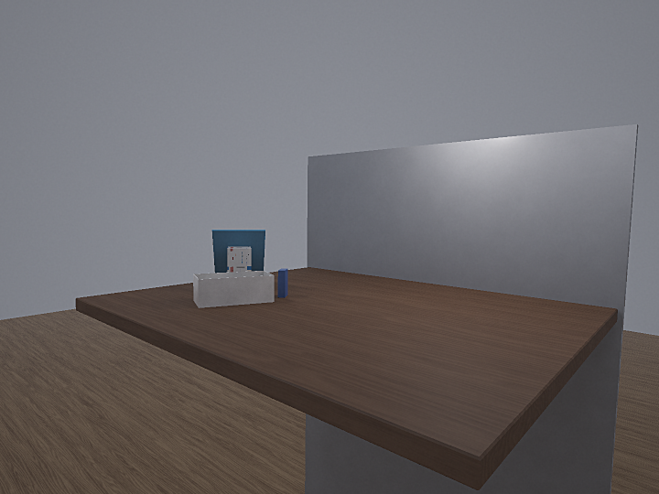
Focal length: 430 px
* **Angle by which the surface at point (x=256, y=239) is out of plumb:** 40°
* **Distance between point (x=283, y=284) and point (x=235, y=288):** 0.122 metres
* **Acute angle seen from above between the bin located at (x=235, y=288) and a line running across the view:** 25°
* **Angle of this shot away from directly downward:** 85°
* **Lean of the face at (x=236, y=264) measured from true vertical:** 0°
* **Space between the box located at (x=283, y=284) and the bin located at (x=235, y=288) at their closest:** 0.022 metres
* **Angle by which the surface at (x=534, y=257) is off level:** 90°
